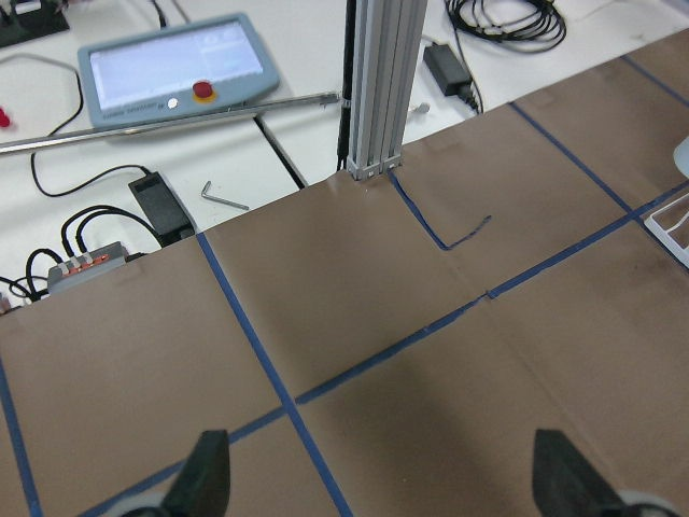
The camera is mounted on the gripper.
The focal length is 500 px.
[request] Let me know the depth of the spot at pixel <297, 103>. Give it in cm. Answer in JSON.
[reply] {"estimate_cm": 77.8}
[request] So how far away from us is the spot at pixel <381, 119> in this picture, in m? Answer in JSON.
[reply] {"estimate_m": 0.552}
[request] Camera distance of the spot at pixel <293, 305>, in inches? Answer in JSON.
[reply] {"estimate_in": 21.6}
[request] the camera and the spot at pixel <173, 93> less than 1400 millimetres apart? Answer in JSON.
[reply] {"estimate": true}
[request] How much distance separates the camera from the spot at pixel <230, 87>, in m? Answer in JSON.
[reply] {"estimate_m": 0.779}
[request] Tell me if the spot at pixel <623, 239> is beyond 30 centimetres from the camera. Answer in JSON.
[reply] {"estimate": true}
